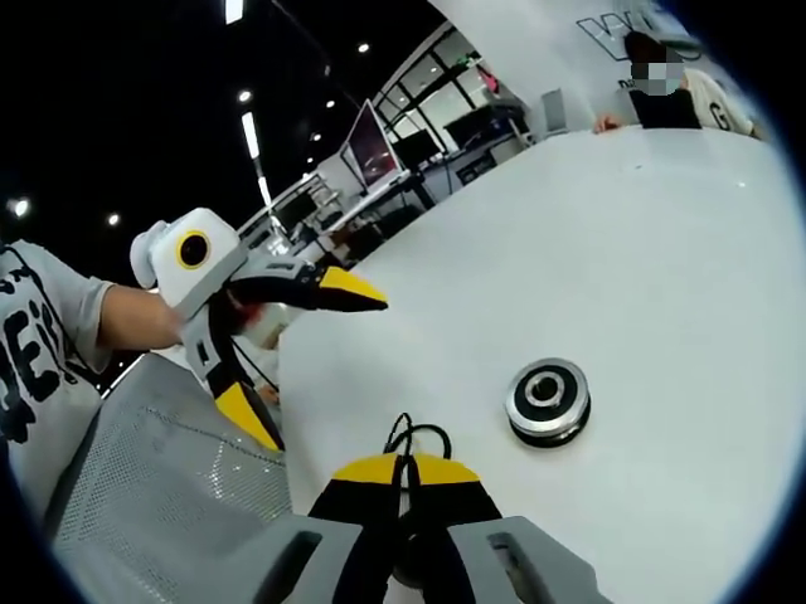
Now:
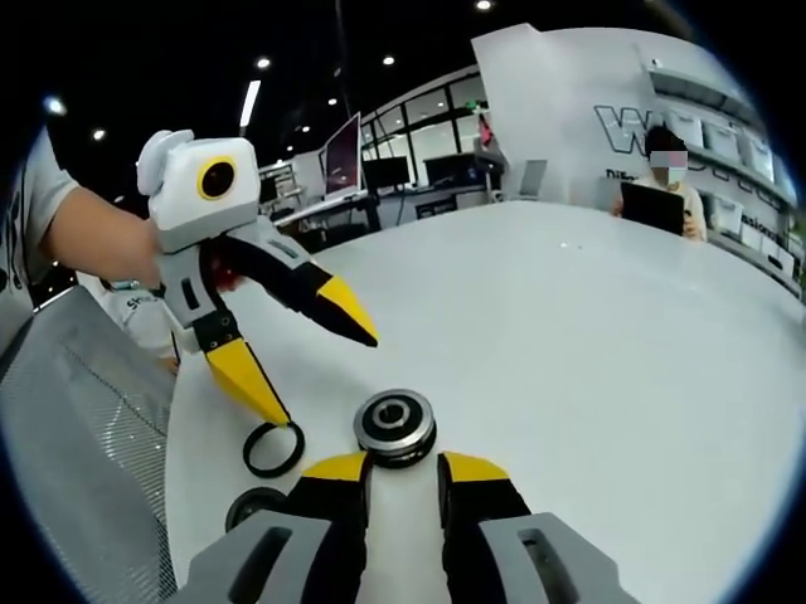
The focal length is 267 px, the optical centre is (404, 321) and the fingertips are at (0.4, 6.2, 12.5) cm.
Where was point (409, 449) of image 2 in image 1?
[572, 423]
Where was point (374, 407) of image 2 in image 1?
[525, 383]
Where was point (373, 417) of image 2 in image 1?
[526, 395]
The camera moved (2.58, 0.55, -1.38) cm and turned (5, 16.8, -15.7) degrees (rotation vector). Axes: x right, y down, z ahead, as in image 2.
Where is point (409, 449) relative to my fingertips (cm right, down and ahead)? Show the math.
Same point in image 1: (572, 423)
Lens distortion: too large to triangulate
Depth by eye ≈ 11.7 cm
Right of the camera ≈ 0.2 cm
Down from the camera ≈ 6.1 cm
From the fingertips = (right, down, depth) − fingertips = (0.2, 6.1, 11.7) − (0.4, 6.2, 12.5) = (-0.2, -0.1, -0.8) cm
Would closing now pinch that exact spot? yes
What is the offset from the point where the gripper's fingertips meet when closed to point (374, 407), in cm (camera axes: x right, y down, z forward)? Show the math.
Same point in image 1: (525, 383)
Lens distortion: too large to triangulate
Depth by eye ≈ 13.8 cm
Right of the camera ≈ -1.6 cm
Down from the camera ≈ 4.6 cm
From the fingertips = (right, down, depth) − fingertips = (-1.6, 4.6, 13.8) − (0.4, 6.2, 12.5) = (-2.0, -1.6, 1.3) cm
Would closing now pinch that exact spot? maybe
